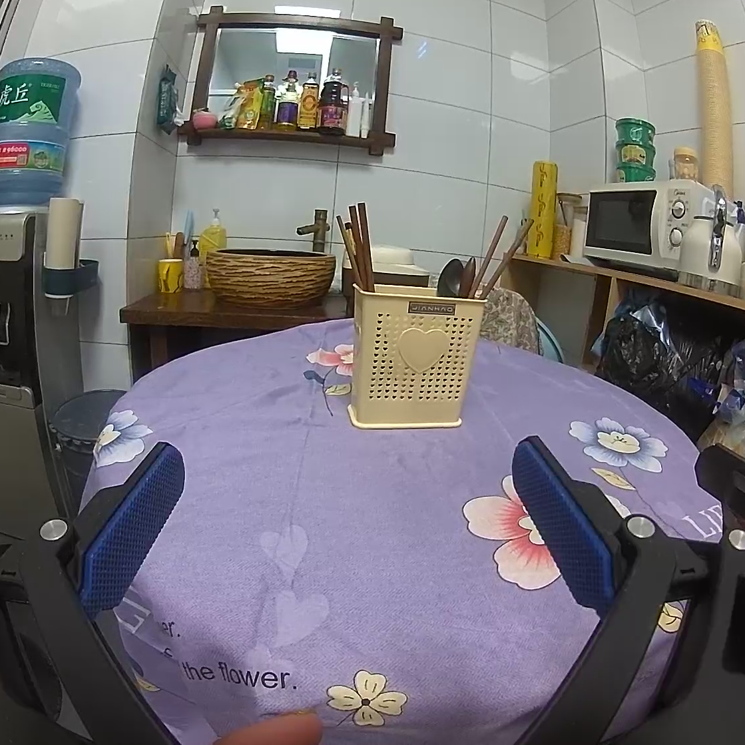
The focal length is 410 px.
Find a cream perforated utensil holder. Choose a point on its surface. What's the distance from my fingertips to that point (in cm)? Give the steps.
Where the fingertips would meet: pixel (348, 432), depth ≈ 13.1 cm
Cream perforated utensil holder: pixel (418, 356), depth ≈ 43.6 cm
Ahead = object depth − fingertip depth = 43.6 − 13.1 = 30.5 cm
Right of the fingertips ≈ 7.5 cm
Down from the fingertips ≈ -0.2 cm
Straight-line distance = √(ahead² + right² + down²) = √(30.5² + 7.5² + (-0.2)²) = 31.4 cm
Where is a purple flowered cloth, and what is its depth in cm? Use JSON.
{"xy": [348, 546], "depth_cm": 26.4}
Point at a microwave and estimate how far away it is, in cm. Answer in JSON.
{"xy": [644, 230], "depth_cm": 89.1}
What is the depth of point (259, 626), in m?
0.185
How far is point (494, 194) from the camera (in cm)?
149.2
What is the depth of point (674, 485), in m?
0.315
